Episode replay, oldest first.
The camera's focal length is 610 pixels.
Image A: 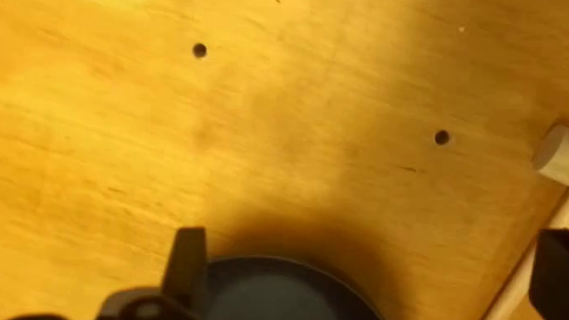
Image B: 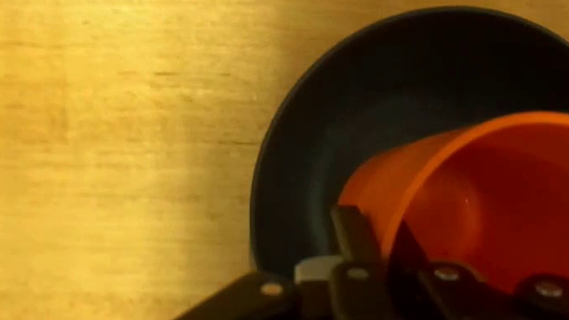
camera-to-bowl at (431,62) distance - 28.6 centimeters.
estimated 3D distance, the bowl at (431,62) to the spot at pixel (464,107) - 3.3 centimeters.
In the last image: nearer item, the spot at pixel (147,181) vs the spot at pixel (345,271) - The spot at pixel (345,271).
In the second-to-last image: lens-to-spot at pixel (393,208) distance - 39.1 centimeters.
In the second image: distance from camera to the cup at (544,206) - 21.3 centimeters.
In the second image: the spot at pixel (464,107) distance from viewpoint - 30.4 centimeters.
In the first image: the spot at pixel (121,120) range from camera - 39.7 centimeters.
